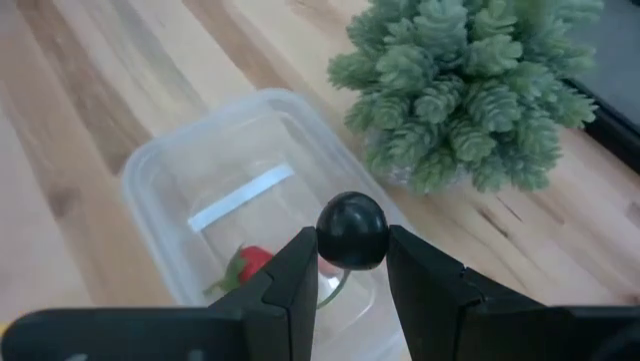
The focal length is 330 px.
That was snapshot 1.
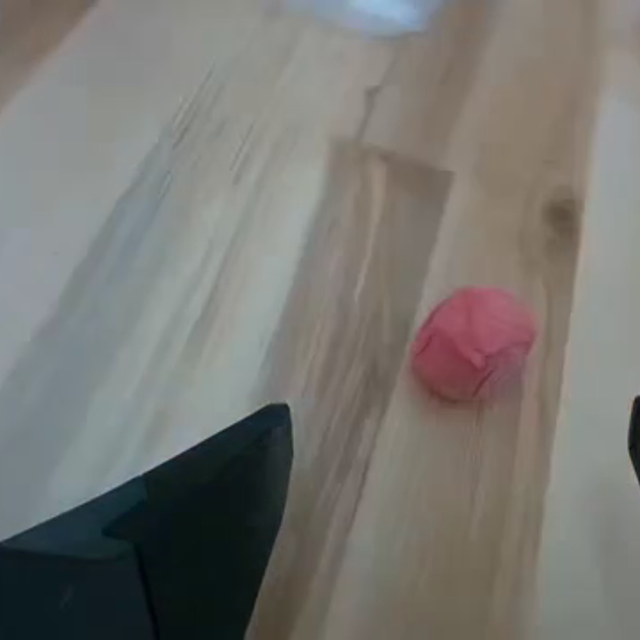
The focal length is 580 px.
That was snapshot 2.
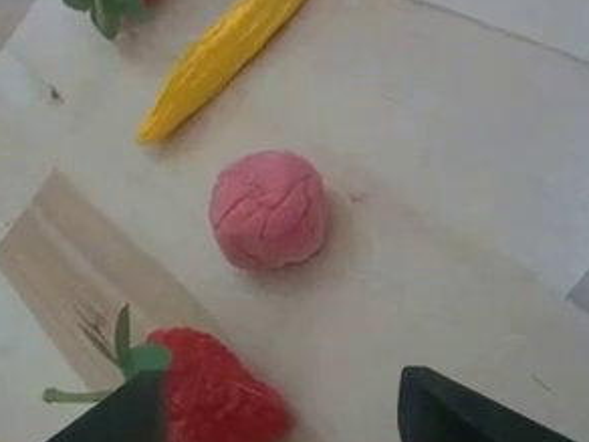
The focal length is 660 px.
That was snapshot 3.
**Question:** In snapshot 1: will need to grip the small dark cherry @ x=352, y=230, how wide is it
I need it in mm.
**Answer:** 23 mm.

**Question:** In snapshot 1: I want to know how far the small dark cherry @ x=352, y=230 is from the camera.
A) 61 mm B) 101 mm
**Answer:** B

